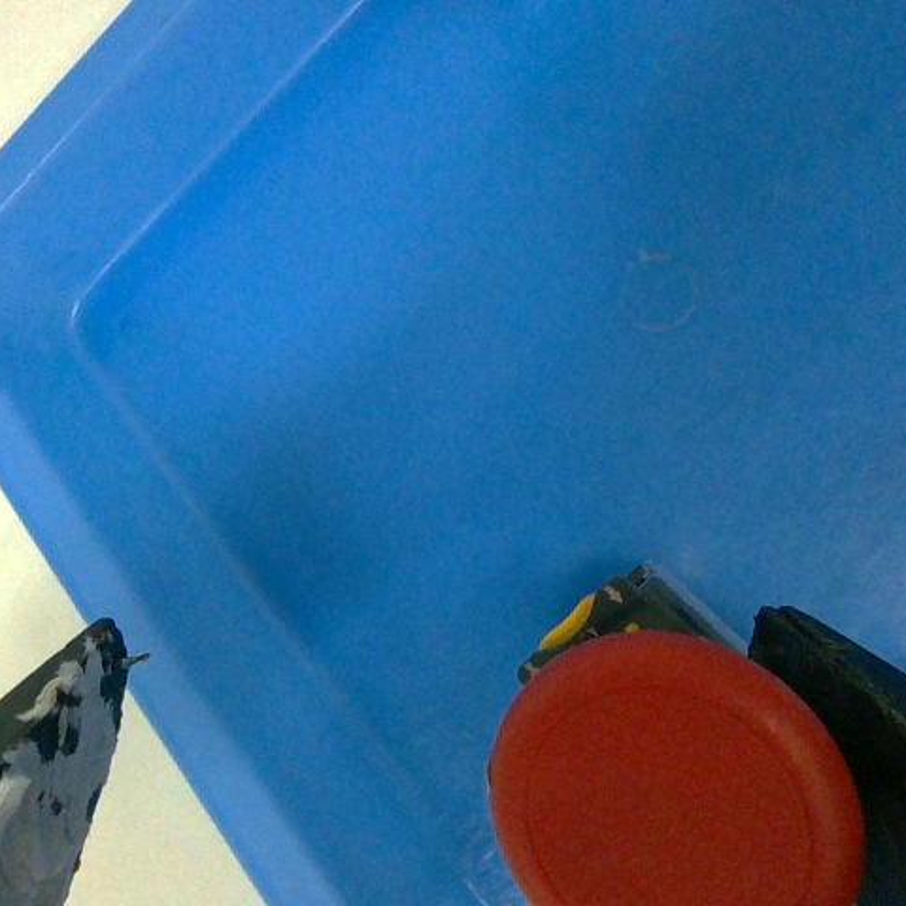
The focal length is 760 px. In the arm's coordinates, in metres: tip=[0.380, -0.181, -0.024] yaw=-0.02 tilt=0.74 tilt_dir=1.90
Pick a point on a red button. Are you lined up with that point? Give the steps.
Red button: pixel (676, 771)
Where the gripper would land if lowered straight down: (513, 620)
Gap right in the image ≈ 0.026 m
Gap up in the image ≈ -0.011 m
Image right, in the arm's axes = (cos(yaw), sin(yaw)) = (cos(-0.02), sin(-0.02)) = (1.000, -0.020)
Image up, in the arm's axes = (-sin(yaw), cos(yaw)) = (0.020, 1.000)
Move = gap right · image right + gap up · image up = 0.026 · (1.000, -0.020) + (-0.011) · (0.020, 1.000) = (0.026, -0.012) m
New position = tip + move = (0.380, -0.181) + (0.026, -0.012) = (0.406, -0.193) m
Distance to move = √(0.026² + (-0.012)²) = 0.029 m
Lined up (within 0.02 m)? 0.029 ≥ 0.02, so no
